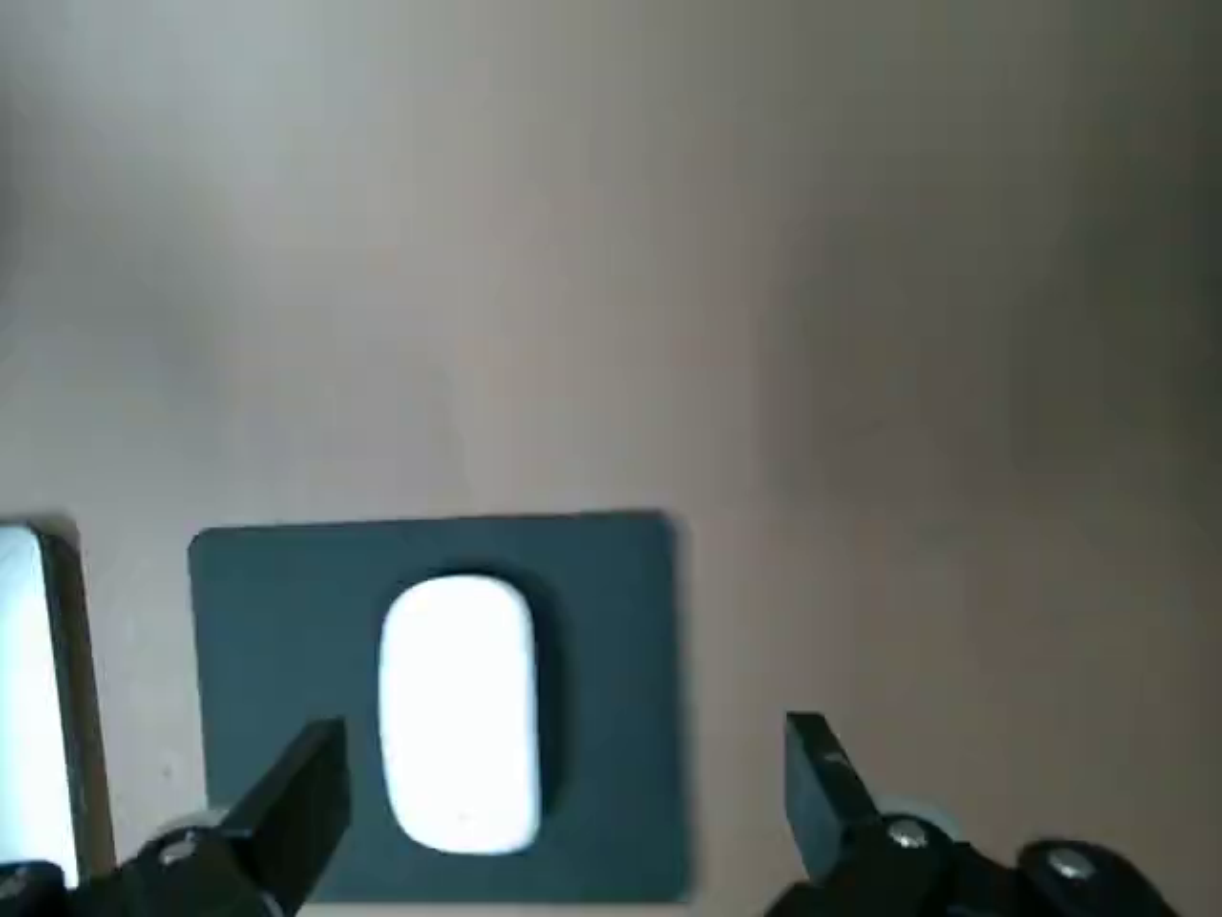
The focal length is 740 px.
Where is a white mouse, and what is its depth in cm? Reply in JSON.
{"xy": [455, 660], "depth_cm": 29.2}
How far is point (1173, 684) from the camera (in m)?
0.28
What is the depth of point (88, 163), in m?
0.31
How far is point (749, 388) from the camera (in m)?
0.29
